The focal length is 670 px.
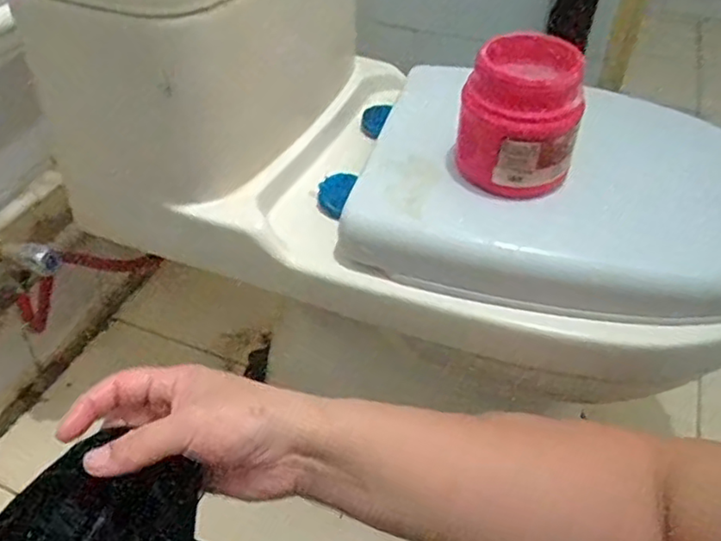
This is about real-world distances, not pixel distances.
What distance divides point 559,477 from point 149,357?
2.746ft

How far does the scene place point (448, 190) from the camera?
23.17 inches

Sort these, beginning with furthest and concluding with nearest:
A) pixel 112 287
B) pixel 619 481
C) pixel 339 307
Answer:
1. pixel 112 287
2. pixel 339 307
3. pixel 619 481

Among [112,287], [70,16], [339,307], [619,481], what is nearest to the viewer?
[619,481]

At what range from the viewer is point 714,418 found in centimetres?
104.0

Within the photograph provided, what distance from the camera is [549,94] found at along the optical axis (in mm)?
537

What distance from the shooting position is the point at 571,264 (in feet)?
1.786

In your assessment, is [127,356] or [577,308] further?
[127,356]

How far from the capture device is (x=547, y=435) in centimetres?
36.5

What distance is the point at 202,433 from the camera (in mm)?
337

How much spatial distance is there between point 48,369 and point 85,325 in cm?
8.1

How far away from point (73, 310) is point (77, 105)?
49.4 centimetres

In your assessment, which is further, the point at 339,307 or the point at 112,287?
the point at 112,287

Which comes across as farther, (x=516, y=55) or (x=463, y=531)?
(x=516, y=55)

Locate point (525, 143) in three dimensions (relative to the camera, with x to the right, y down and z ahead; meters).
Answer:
(0.132, -0.102, 0.537)

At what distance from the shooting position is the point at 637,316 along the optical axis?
1.797 ft

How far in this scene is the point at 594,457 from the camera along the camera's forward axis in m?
0.357

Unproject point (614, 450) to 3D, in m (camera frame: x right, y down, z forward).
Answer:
(0.136, 0.096, 0.360)

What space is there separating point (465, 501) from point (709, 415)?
0.843m

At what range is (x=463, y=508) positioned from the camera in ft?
1.170

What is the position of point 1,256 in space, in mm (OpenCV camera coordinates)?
(-406, -16, 758)

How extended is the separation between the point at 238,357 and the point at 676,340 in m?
0.684

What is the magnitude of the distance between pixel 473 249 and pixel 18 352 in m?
0.703
